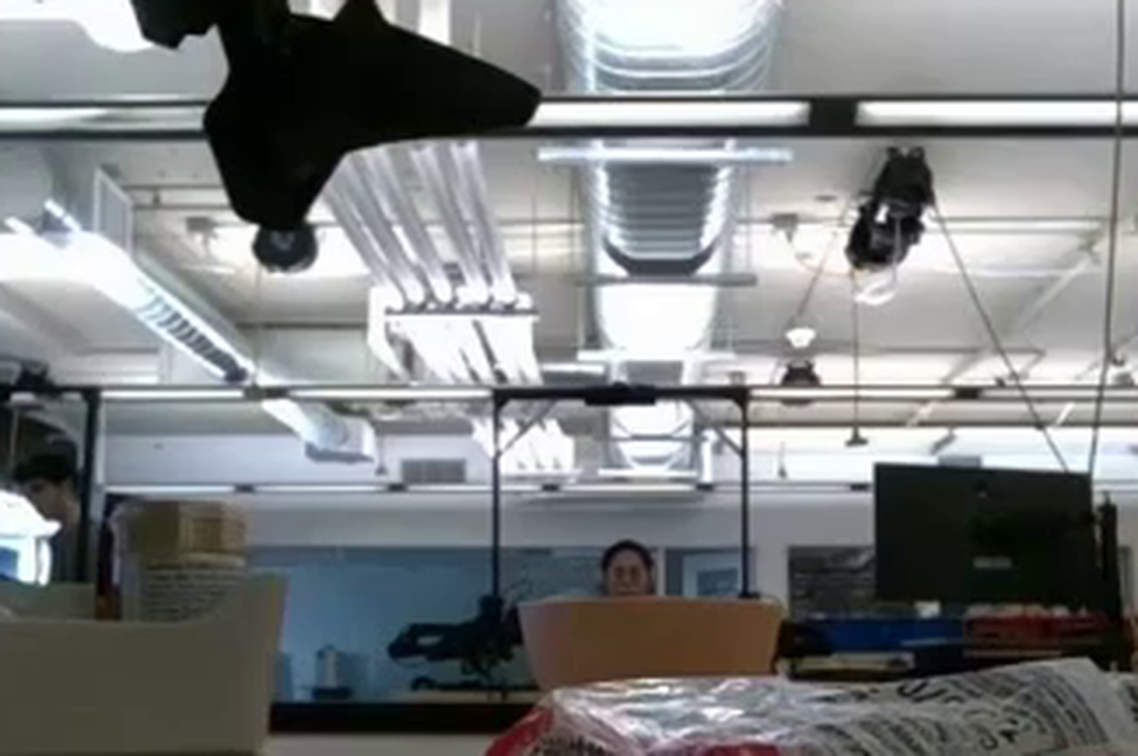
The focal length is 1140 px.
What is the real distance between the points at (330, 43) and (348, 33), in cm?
0.6
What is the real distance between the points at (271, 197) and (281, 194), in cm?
0.4
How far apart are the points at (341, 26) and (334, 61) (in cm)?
1.5
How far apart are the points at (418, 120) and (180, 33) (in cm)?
6.7
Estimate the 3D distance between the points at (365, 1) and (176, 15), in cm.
5.8
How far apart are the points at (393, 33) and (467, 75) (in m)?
0.030
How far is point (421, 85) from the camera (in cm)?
32.4
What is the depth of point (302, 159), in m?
0.336
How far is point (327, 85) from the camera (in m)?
0.326
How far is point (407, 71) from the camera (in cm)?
32.7
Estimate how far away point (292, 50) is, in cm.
33.3
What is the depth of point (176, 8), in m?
0.307
